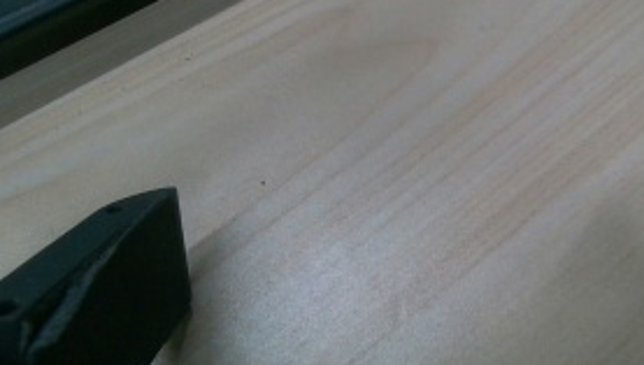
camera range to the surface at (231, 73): 149 mm
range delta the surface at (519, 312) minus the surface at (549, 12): -31 mm
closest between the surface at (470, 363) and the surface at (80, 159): The surface at (470, 363)
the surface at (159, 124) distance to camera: 143 mm
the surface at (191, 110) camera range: 144 mm
